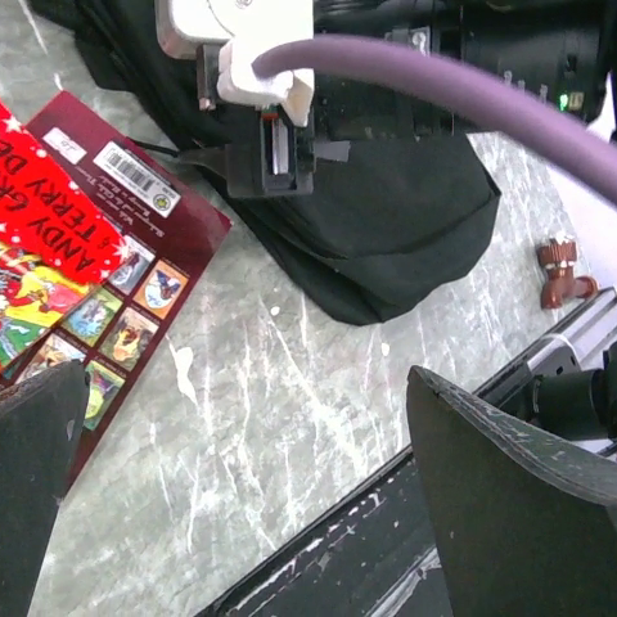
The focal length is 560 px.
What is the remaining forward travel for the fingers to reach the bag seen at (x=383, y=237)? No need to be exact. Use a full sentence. The approach-axis offset between the TCP and the bag seen at (x=383, y=237) is 22 cm.
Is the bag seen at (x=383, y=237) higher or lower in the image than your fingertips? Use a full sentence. In the image, the bag seen at (x=383, y=237) appears higher than the fingertips.
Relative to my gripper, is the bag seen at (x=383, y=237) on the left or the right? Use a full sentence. Compared with the jaws, the bag seen at (x=383, y=237) is off to the right.
